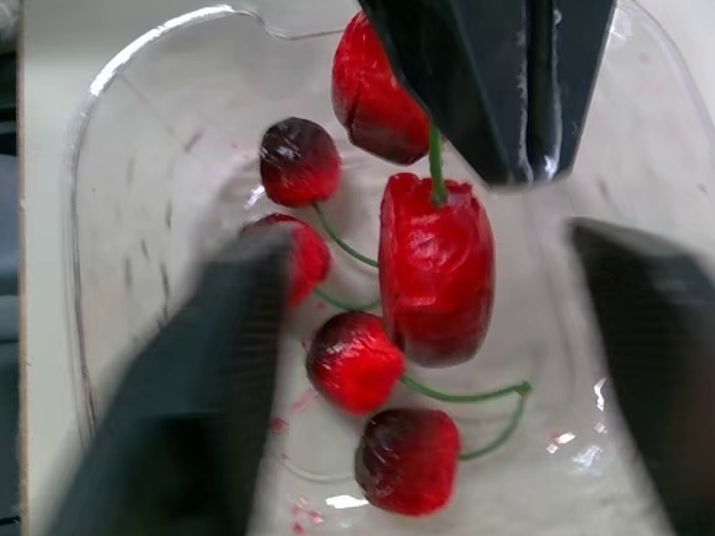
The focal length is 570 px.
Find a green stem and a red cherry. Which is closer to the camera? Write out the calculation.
Green stem: at (358, 256), depth ≈ 20.1 cm
Red cherry: at (384, 122), depth ≈ 11.1 cm
Depths: 11.1 < 20.1
Closer: red cherry
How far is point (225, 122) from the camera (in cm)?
21.3
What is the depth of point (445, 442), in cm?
17.5
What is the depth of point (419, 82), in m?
0.07
